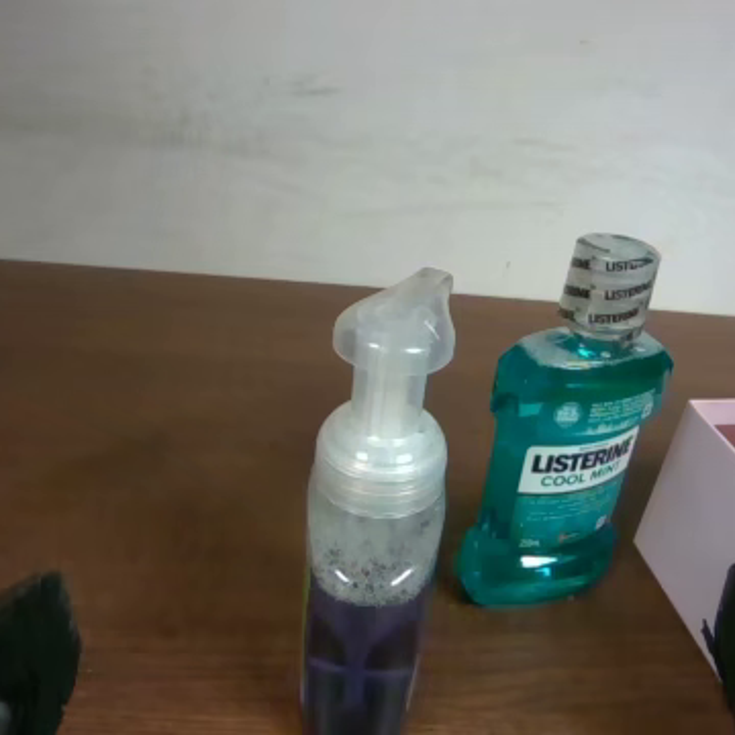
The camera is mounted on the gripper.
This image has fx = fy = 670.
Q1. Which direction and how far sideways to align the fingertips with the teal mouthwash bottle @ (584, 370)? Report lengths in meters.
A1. right: 0.068 meters

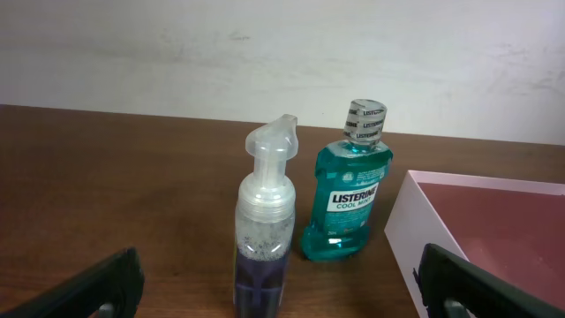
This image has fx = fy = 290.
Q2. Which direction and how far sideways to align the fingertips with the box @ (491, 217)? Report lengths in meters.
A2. right: 0.257 meters

